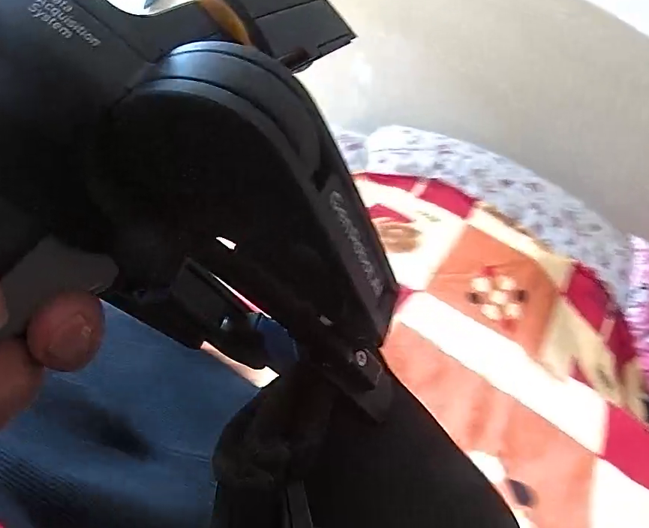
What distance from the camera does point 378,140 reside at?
1259mm

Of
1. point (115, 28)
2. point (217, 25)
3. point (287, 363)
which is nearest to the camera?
point (115, 28)

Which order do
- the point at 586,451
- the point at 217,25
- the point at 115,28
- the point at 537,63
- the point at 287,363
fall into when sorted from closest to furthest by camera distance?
the point at 115,28 → the point at 217,25 → the point at 287,363 → the point at 586,451 → the point at 537,63

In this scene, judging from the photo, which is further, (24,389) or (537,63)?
(537,63)

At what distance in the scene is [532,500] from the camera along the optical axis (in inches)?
11.57

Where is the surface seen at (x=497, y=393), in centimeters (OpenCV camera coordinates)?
(16.7, 11.3, 40.4)

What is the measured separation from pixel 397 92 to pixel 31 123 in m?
1.57

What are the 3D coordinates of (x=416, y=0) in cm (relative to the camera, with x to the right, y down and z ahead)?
(35.8, -96.2, 144.5)

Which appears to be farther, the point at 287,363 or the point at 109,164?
the point at 287,363

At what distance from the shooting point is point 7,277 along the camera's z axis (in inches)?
2.92

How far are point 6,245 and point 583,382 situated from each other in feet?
3.21

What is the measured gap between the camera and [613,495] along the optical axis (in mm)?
338

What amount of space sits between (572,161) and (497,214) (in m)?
0.51

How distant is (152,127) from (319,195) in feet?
0.10

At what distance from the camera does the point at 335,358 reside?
0.13 m

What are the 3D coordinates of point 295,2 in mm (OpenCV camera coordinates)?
(-5, -76, 118)

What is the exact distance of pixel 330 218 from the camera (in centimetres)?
8.8

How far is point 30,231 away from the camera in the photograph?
0.259 ft

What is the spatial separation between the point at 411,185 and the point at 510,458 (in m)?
0.84

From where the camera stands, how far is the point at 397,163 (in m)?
1.19

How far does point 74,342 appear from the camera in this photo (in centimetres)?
8.3

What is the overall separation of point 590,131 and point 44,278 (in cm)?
160.7
